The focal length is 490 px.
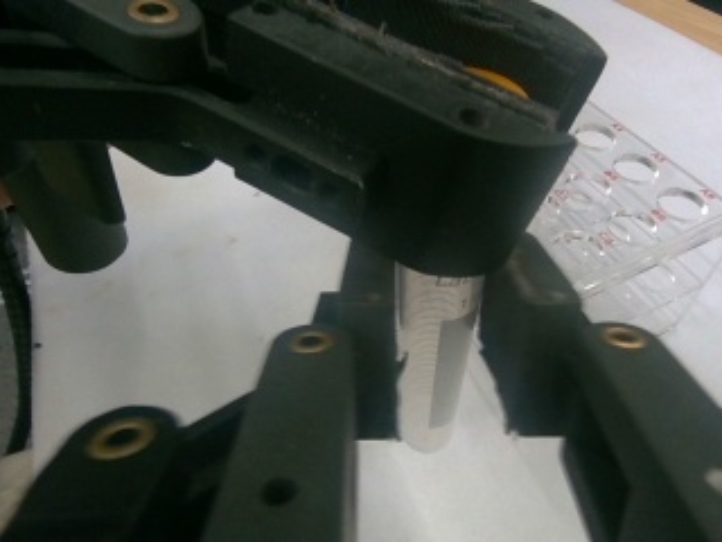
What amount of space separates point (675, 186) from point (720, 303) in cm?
8.3

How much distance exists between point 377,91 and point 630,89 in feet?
1.131

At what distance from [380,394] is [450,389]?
35mm

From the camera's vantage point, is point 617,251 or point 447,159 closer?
point 447,159

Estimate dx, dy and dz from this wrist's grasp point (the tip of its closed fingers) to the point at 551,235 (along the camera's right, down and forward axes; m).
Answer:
(0.048, -0.021, 0.055)

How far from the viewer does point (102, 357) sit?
0.237 metres

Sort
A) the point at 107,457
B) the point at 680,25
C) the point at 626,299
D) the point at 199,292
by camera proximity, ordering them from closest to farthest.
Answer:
the point at 107,457, the point at 626,299, the point at 199,292, the point at 680,25

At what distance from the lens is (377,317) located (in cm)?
7.9

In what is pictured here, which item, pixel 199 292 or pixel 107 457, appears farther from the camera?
pixel 199 292

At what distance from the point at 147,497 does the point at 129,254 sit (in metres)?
0.250

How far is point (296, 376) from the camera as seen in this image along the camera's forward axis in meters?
0.068

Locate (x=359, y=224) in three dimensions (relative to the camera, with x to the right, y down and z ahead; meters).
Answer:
(0.000, -0.008, 0.083)

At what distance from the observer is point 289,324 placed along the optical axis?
238 mm

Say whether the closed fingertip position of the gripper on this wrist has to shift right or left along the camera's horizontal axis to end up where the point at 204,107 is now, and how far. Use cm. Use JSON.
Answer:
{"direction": "left", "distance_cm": 4.4}

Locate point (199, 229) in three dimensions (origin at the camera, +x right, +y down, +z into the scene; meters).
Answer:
(-0.091, -0.024, 0.286)

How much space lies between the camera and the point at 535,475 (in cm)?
18.0

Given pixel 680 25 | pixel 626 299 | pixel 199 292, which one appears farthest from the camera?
pixel 680 25

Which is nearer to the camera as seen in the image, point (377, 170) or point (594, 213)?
point (377, 170)

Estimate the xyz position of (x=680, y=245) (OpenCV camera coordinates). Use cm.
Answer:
(10.8, -0.9, 15.6)

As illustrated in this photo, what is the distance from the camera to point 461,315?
0.092 m

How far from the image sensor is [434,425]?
124mm

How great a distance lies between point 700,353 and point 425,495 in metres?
0.136

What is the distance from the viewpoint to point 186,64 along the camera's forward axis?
0.085 metres

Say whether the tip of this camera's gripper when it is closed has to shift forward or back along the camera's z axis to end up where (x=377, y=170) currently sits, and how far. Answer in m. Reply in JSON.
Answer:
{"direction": "back", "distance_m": 0.036}

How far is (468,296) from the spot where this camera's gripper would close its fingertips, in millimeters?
22

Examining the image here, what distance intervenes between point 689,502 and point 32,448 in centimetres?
24.6

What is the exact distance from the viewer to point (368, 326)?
3.12 inches
